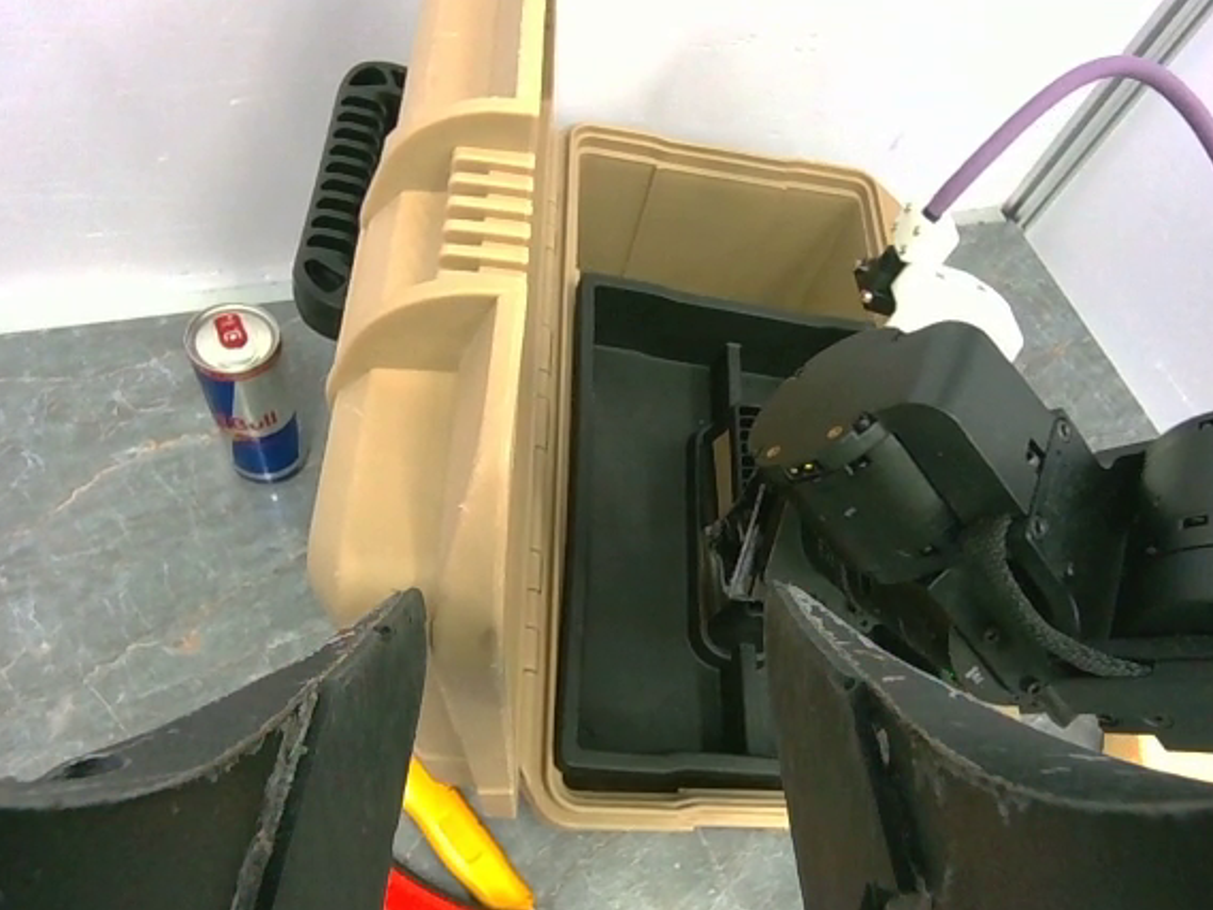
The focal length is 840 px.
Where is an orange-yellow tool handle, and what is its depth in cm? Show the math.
Location: (433, 804)
Endpoints: (442, 857), (483, 827)
Apparent size = sqrt((483 - 442)^2 + (857 - 827)^2) = 51 px
Actual size ≈ 2.8 cm
Distance = focal length * actual size / apparent size = 840 * 2.8 / 51 = 46.1 cm
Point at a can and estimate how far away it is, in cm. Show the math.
Location: (231, 339)
Endpoints: (207, 401), (287, 385)
Apparent size = sqrt((287 - 207)^2 + (401 - 385)^2) = 82 px
Actual size ≈ 4.6 cm
Distance = focal length * actual size / apparent size = 840 * 4.6 / 82 = 47.1 cm
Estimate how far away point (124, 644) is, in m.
0.516
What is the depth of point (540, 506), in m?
0.414
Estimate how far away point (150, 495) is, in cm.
56.3
